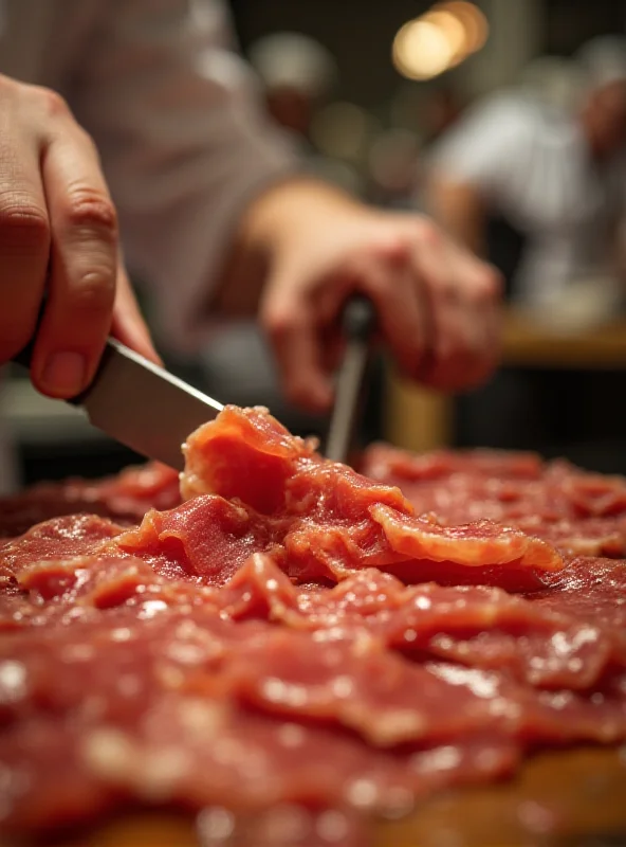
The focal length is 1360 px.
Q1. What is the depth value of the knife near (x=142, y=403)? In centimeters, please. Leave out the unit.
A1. 52.5

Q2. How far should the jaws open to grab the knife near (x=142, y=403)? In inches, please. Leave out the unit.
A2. 1.3

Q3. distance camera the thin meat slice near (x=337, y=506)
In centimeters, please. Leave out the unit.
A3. 47.4

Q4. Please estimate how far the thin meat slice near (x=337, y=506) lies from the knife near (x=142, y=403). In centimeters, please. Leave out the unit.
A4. 9.8

